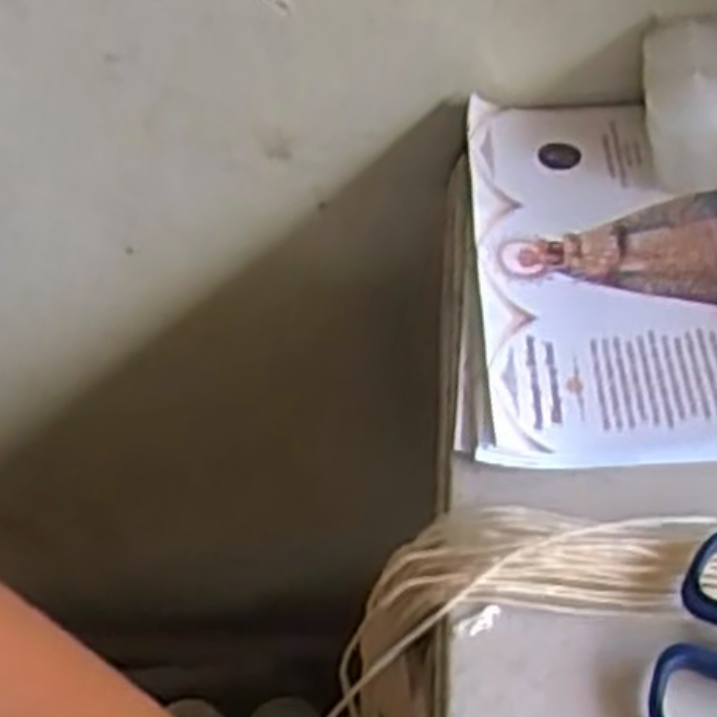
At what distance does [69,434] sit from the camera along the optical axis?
2.651 ft

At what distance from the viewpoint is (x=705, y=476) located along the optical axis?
1.403 feet

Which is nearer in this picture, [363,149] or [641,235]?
[641,235]

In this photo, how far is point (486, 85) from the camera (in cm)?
60.3

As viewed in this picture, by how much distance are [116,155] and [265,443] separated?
10.05 inches

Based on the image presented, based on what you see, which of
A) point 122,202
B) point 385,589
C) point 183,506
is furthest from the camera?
point 183,506

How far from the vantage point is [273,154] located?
62.6 centimetres

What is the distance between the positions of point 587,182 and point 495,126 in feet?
0.201

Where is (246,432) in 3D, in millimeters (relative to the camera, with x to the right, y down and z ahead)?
(-76, 51, 805)

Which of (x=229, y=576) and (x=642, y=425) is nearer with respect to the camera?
(x=642, y=425)

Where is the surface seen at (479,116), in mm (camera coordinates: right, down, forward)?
(60, -120, 590)

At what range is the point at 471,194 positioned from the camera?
54.9 cm

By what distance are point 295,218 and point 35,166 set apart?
0.460 feet

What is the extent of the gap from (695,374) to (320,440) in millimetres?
385

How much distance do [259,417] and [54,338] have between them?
14.7cm

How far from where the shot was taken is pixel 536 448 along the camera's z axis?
0.440 metres

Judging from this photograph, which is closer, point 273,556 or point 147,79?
point 147,79

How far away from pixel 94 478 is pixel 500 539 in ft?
1.585

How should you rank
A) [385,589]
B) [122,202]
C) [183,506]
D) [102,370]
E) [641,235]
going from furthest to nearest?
[183,506] > [102,370] > [122,202] > [641,235] > [385,589]

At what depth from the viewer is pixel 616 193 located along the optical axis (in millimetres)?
543

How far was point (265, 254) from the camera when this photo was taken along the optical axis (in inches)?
26.88

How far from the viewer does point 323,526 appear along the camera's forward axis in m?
0.853

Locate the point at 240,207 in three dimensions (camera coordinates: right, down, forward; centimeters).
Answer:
(-6.5, -8.3, 65.5)
